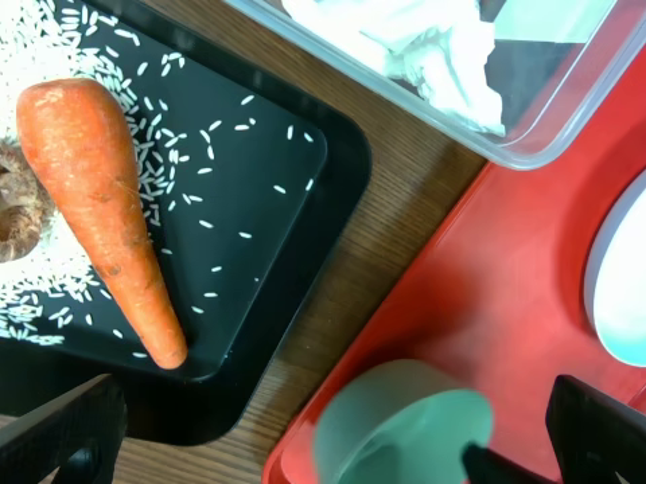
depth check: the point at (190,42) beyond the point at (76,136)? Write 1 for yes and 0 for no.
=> 1
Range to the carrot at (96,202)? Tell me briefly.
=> 7.0 in from the camera.
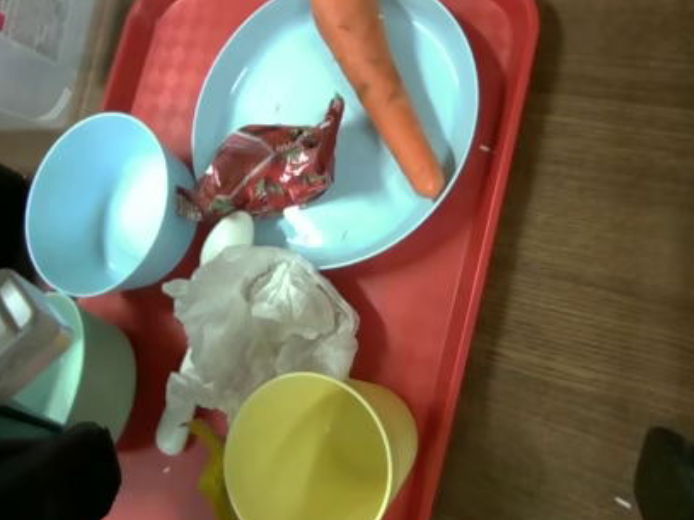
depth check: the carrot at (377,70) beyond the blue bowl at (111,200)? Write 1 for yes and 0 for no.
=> 0
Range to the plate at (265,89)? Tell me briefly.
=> 14.4 in from the camera.
